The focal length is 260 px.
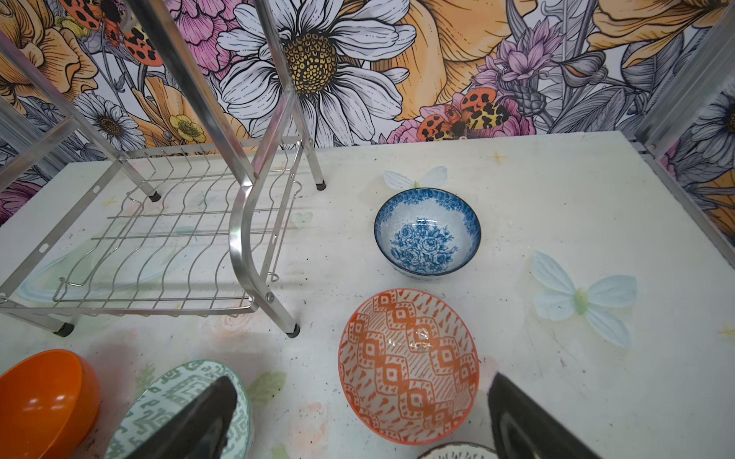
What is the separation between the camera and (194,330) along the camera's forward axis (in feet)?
1.042

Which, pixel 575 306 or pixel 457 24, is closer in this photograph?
pixel 575 306

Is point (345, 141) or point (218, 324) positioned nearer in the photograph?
point (218, 324)

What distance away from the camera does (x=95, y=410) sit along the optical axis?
25.3 centimetres

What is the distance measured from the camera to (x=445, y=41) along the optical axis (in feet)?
1.223

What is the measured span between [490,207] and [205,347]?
16.14 inches

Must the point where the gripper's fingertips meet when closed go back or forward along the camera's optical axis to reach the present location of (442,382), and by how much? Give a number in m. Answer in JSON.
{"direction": "forward", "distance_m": 0.145}

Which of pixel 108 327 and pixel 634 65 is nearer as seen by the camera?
pixel 108 327

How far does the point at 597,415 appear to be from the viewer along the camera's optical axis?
227 millimetres

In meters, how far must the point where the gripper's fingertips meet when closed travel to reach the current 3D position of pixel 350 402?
0.129

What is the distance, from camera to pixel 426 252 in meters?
0.329

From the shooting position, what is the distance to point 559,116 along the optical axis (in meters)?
0.442

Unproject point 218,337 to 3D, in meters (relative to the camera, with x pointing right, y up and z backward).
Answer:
(-0.170, -0.105, -0.309)

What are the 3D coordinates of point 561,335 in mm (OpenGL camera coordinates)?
(208, -89, -266)

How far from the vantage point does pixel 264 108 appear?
474 millimetres

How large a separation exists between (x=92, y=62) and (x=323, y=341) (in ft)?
1.940

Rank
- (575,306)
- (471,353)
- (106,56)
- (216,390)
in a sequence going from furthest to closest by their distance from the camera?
(106,56)
(575,306)
(471,353)
(216,390)

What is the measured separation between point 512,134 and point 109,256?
2.327ft

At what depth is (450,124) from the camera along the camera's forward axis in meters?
0.468

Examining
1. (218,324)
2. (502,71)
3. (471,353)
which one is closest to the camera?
(471,353)

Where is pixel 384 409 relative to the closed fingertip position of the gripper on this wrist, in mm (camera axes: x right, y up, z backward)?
(23, -87, -133)

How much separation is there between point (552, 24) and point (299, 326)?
19.63 inches

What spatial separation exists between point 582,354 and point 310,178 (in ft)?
1.382

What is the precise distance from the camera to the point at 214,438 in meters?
0.082

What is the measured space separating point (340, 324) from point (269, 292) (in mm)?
98

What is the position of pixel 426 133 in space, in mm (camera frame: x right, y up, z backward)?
(126, 194, -486)

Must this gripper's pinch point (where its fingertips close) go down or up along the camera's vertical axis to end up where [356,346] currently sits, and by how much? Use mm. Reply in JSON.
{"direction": "down", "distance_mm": 44}
